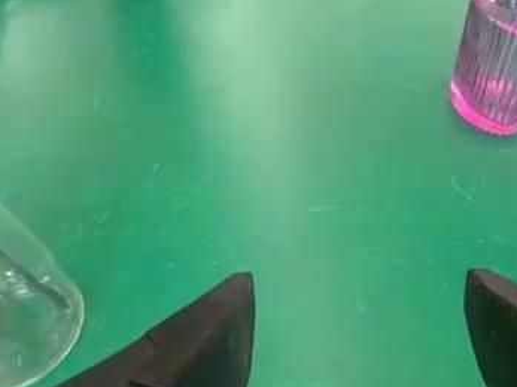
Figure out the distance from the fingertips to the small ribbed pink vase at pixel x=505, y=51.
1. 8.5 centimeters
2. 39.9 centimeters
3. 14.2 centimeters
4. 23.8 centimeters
4.
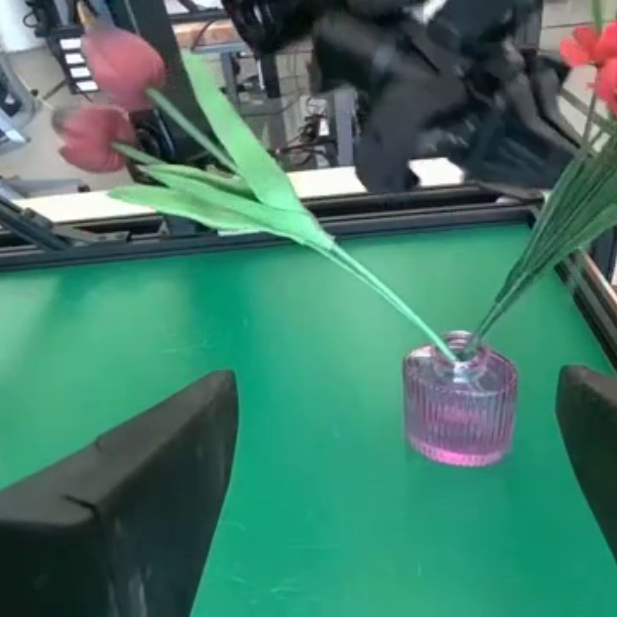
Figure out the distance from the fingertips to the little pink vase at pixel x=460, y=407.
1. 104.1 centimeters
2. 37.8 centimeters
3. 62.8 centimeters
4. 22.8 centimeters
4.
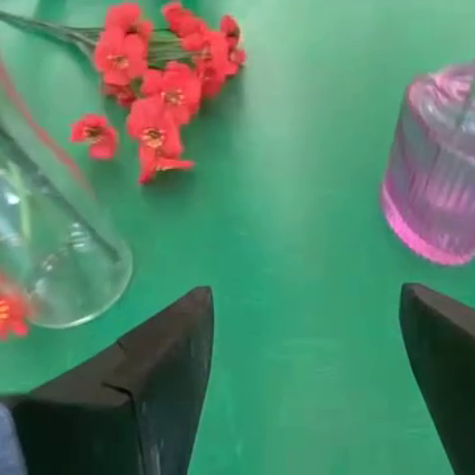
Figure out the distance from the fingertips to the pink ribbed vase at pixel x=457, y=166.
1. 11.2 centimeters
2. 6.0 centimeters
1.
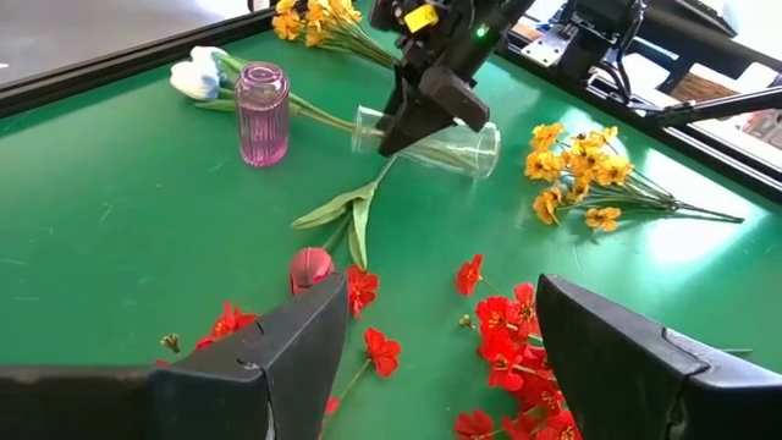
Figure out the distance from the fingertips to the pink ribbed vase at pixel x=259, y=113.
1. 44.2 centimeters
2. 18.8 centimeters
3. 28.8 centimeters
3.
